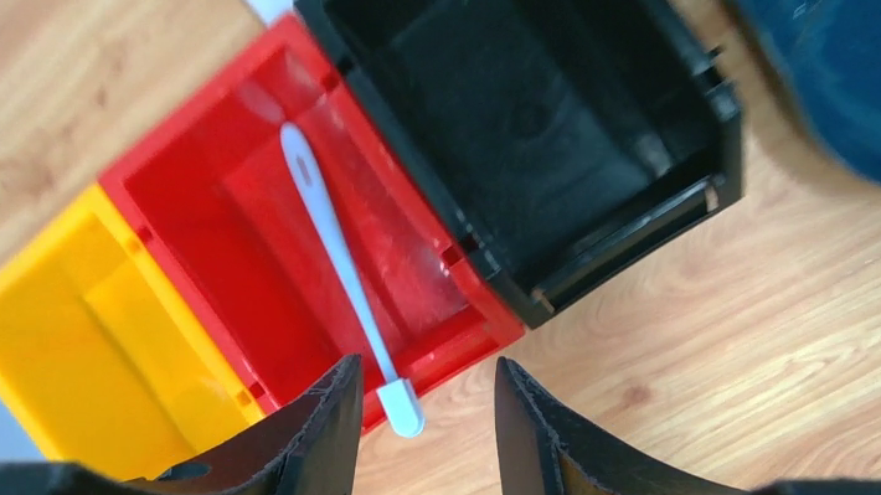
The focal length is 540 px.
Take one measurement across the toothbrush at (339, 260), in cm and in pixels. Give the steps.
Real size: about 18.4 cm
Endpoints: (282, 125), (414, 436)
Size in pixels = sqrt((414 - 282)^2 + (436 - 125)^2) = 338 px
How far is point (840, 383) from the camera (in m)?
0.288
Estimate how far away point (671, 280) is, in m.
0.292
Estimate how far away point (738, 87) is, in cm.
26.9
